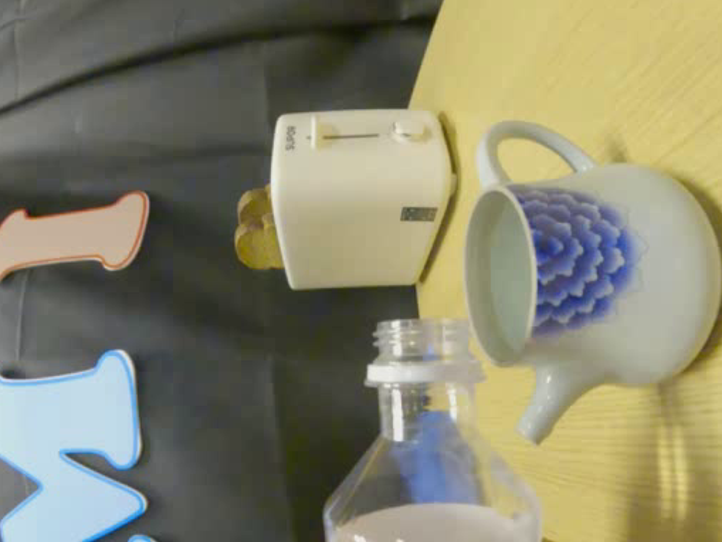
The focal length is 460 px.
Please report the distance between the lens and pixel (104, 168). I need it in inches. 26.1 inches.
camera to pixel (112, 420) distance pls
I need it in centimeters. 47.9 centimeters.
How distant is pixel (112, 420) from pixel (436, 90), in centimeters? 56.9 centimeters.
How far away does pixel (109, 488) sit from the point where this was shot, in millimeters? 439 millimeters.
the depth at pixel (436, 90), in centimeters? 44.3 centimeters.
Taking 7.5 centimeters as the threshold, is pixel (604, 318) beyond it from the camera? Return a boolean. True
